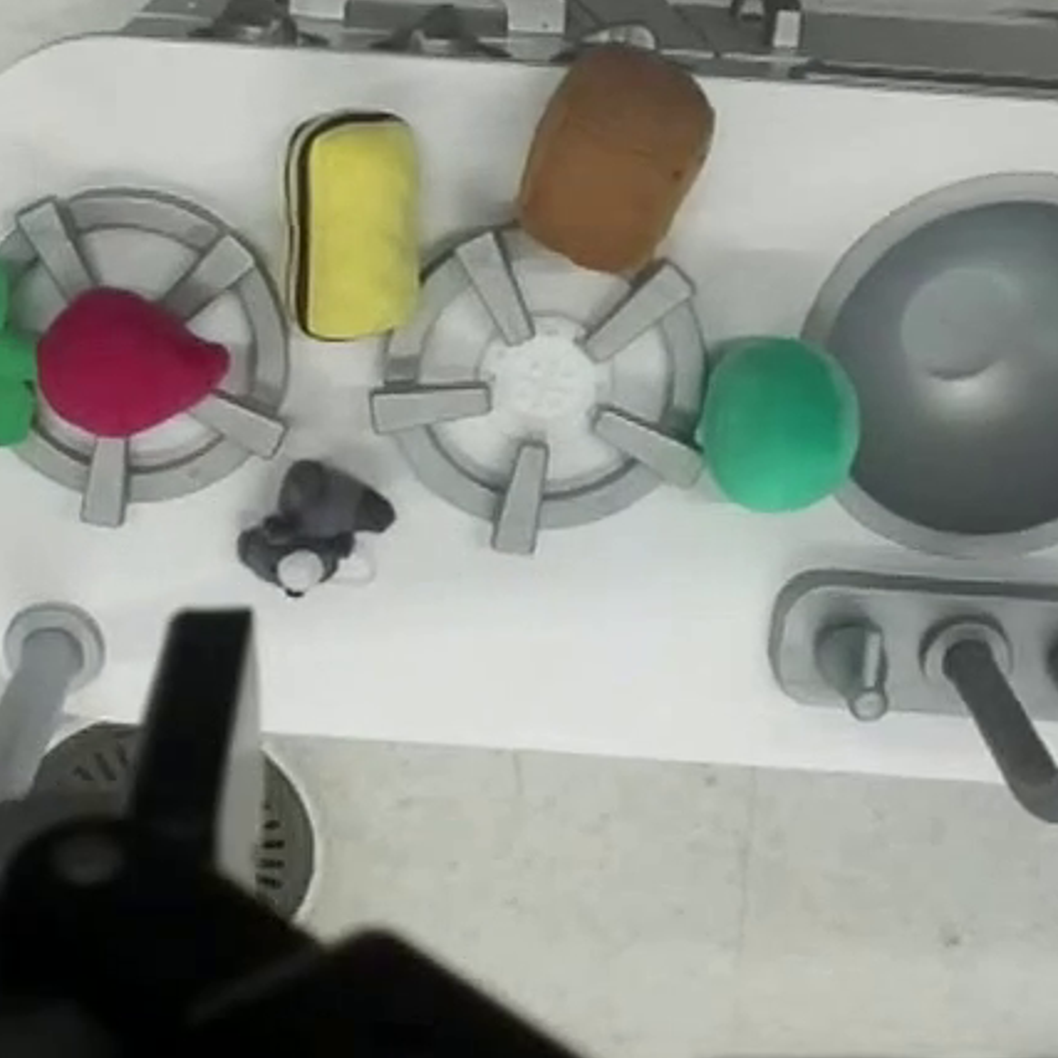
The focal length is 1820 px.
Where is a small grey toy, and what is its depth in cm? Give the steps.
Position in the image: (318, 526)
Endpoints: (275, 585), (352, 479)
Size in pixels = sqrt((352 - 275)^2 + (585 - 479)^2) = 131 px
Physical size: about 5.4 cm
Depth = focal length * physical size / size in pixels = 1820 * 5.4 / 131 = 75.0 cm
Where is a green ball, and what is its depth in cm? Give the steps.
Position in the image: (779, 422)
Endpoints: (776, 338), (776, 511)
Size in pixels = 511 - 338 = 173 px
Physical size: about 6.7 cm
Depth = focal length * physical size / size in pixels = 1820 * 6.7 / 173 = 70.5 cm
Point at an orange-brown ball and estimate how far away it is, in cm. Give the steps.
Position in the image: (620, 159)
Endpoints: (564, 256), (664, 57)
Size in pixels = sqrt((664 - 564)^2 + (256 - 57)^2) = 223 px
Physical size: about 7.9 cm
Depth = focal length * physical size / size in pixels = 1820 * 7.9 / 223 = 64.5 cm
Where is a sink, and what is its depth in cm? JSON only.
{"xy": [1019, 367], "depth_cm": 74.3}
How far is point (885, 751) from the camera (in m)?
0.788
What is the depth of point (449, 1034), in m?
0.091
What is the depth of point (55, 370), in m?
0.700
